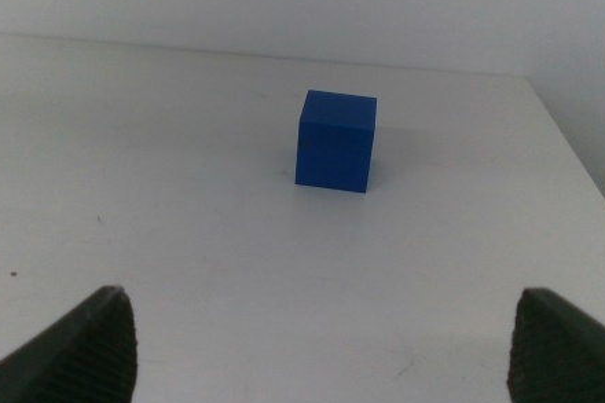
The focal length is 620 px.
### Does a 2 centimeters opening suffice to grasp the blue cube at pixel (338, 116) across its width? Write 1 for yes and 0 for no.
0

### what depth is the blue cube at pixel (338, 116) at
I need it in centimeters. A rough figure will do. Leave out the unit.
43

